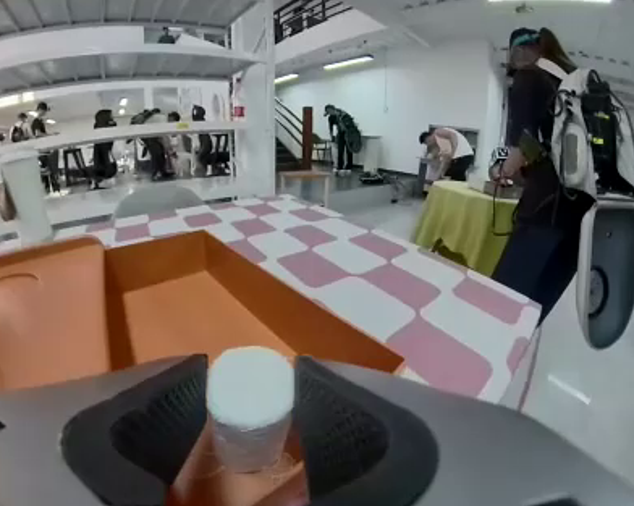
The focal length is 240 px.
The estimated depth of pixel (248, 293) from the camera is twenty-three centimetres.
The distance from pixel (248, 293) to pixel (269, 67) is one hundred sixty-three centimetres.
The depth of pixel (448, 198) minus the depth of pixel (42, 278) comes out to one hundred twenty-one centimetres.
